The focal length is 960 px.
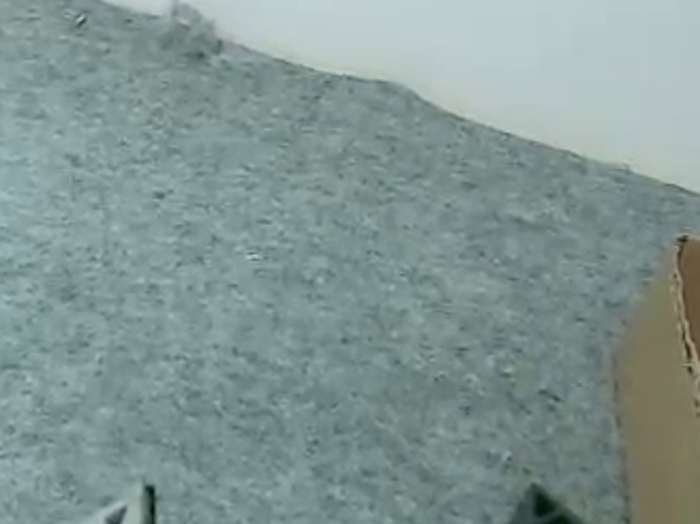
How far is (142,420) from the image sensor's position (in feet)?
0.934

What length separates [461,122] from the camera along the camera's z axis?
0.457m

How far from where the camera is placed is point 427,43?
17.93 inches

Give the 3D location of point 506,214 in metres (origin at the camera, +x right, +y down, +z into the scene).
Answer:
(0.064, -0.019, 0.408)

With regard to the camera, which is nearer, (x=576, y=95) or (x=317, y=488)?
(x=317, y=488)

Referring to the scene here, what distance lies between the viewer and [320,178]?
0.401m

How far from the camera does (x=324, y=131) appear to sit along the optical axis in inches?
16.85

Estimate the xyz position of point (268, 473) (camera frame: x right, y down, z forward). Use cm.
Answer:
(-2.4, 6.2, 27.9)

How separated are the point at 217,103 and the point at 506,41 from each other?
130mm

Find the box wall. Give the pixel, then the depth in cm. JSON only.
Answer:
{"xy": [675, 403], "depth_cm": 28.5}

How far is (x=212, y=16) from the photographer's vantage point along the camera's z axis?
0.474 m

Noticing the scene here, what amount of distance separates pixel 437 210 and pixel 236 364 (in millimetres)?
127

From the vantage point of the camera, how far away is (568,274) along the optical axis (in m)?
0.385

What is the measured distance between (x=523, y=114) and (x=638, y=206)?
0.069 meters

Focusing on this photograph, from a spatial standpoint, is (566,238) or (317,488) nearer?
(317,488)

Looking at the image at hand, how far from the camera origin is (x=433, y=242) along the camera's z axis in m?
0.384

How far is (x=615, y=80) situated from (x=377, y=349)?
187 mm
